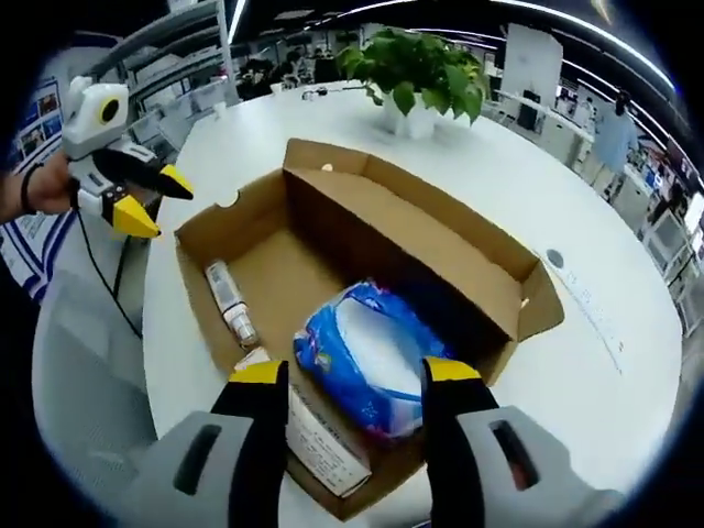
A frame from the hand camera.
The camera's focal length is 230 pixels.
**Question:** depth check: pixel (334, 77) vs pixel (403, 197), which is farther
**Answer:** pixel (334, 77)

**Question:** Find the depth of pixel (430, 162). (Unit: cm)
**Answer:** 42.9

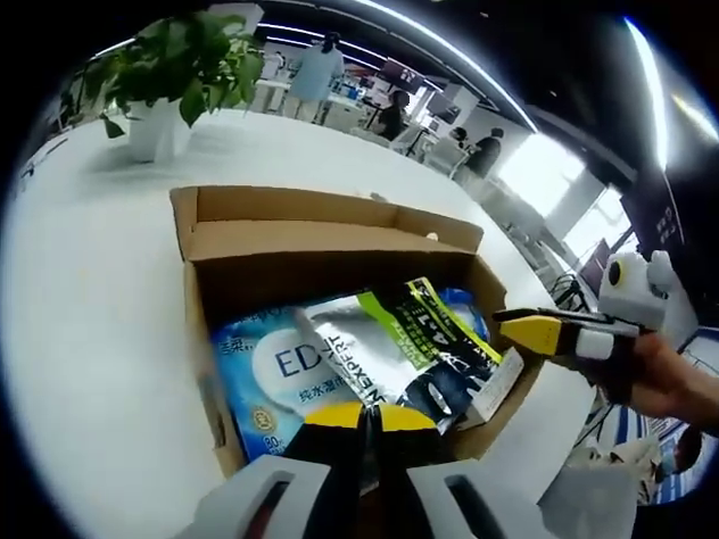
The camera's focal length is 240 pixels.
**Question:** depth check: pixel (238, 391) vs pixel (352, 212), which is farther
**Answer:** pixel (352, 212)

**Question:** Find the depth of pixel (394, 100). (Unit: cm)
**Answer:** 216.7

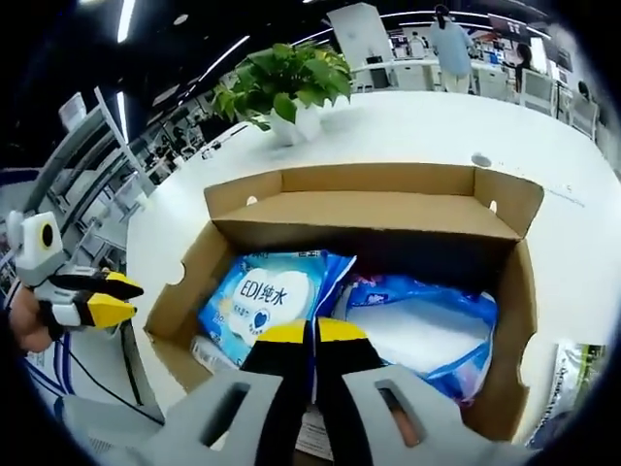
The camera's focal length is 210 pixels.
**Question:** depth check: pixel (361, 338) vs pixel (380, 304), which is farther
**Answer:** pixel (380, 304)

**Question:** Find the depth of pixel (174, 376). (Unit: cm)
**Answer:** 9.3

